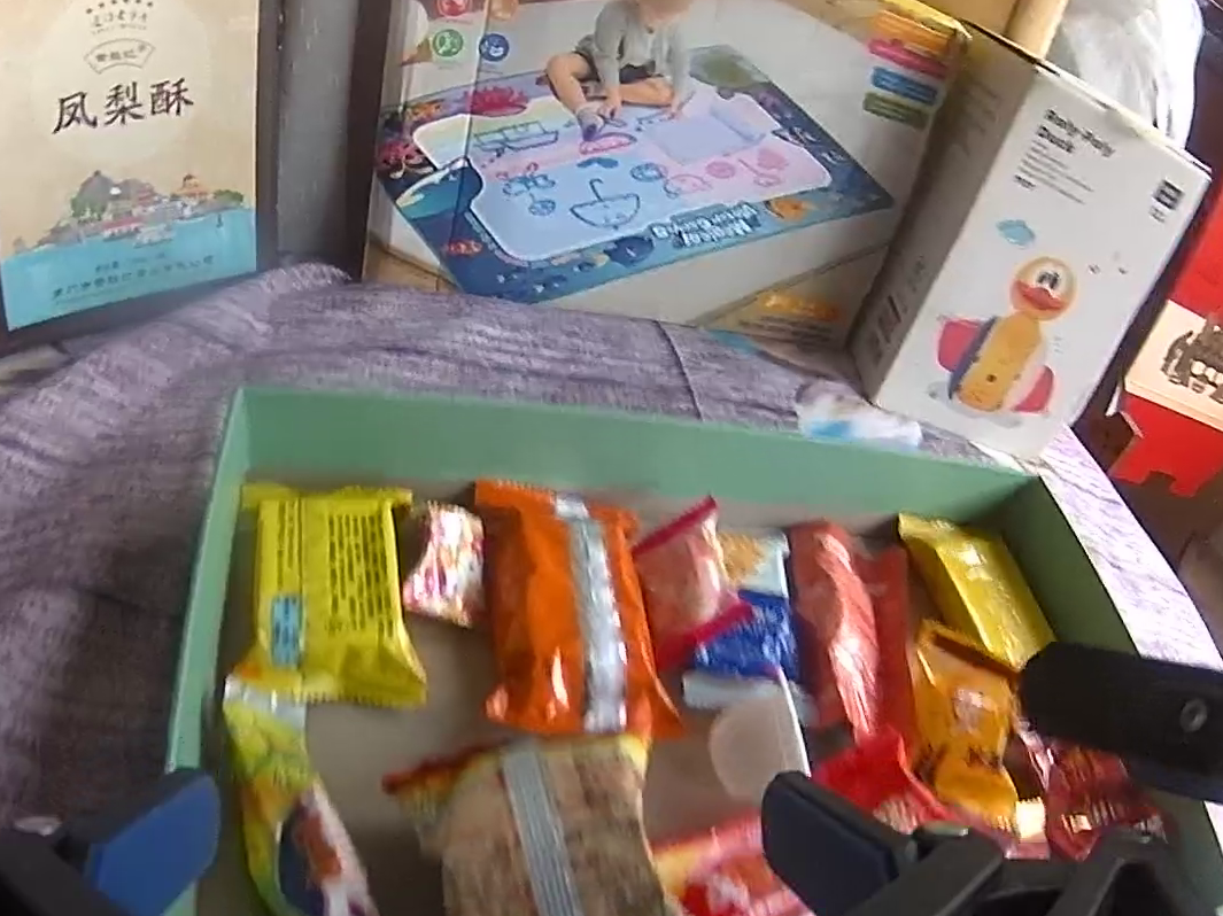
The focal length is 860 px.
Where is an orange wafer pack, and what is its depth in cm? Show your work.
Pixel: (569, 623)
Edges: (489, 613), (643, 605)
Apparent span = √((643 - 489)² + (613 - 605)²) = 154 px
True span ≈ 5.5 cm
Depth = focal length · true span / apparent span = 860 · 5.5 / 154 = 30.7 cm
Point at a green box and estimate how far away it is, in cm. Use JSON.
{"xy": [301, 436], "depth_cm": 31.8}
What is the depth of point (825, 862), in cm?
10.8
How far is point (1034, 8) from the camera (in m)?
0.37
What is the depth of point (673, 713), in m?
0.28
